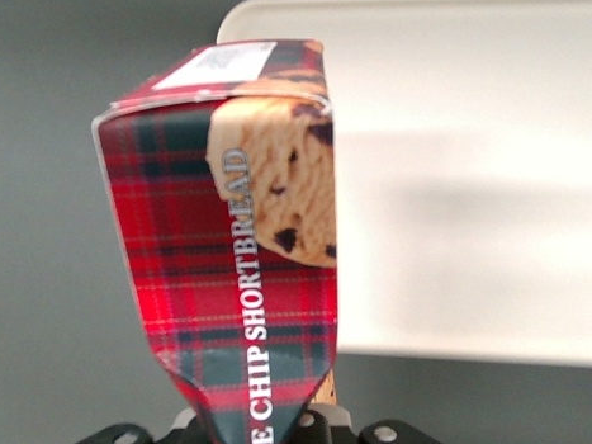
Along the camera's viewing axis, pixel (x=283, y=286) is 3.7 inches out.
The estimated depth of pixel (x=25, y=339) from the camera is 17.2 inches.
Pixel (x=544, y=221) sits 14.1 inches from the camera.
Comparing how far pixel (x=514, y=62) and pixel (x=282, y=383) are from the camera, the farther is pixel (x=514, y=62).
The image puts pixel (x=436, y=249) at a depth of 14.7 inches.
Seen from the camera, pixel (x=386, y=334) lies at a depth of 15.5 inches.
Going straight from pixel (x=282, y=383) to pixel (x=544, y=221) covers 12.6 inches.
